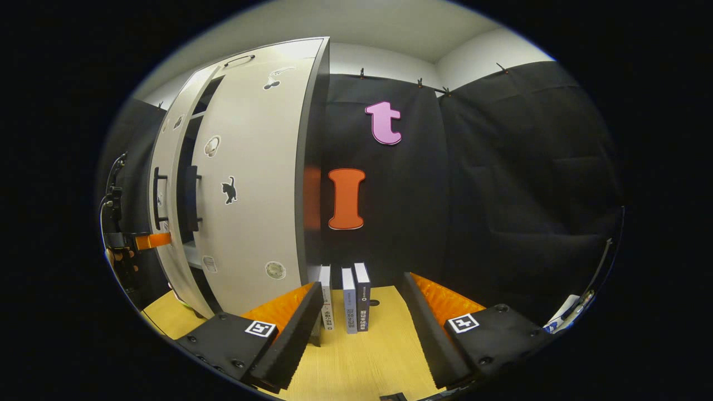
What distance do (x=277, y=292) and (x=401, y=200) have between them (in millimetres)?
742

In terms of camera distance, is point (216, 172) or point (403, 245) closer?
point (216, 172)

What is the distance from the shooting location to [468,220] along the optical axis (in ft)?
2.670

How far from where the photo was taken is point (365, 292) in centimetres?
48.0

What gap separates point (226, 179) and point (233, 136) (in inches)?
4.52

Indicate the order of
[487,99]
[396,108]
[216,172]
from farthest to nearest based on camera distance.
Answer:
[396,108] → [487,99] → [216,172]

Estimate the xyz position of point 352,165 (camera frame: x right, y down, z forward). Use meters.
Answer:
(-0.026, -0.225, 0.870)

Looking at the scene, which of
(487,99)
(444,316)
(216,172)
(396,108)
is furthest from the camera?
(396,108)

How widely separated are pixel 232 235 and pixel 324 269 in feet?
1.192

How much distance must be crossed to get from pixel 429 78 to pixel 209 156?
1.575m

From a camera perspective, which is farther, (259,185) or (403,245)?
(403,245)

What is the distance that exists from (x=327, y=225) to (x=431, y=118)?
936 millimetres

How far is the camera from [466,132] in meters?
0.808

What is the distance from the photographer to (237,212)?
12.51 inches

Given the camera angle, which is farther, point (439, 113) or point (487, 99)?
point (439, 113)

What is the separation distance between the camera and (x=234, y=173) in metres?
0.312

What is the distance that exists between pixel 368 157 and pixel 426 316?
87.9cm

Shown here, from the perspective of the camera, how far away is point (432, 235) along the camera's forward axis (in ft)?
2.976

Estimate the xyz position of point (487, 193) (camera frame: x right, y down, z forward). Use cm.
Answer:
(64.2, -6.4, 71.0)

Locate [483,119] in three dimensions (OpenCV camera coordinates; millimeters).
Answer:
(682, -523, 676)

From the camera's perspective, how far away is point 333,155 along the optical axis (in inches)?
33.43

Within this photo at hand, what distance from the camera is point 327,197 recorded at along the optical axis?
84.4cm

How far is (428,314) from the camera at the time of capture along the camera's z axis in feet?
0.256
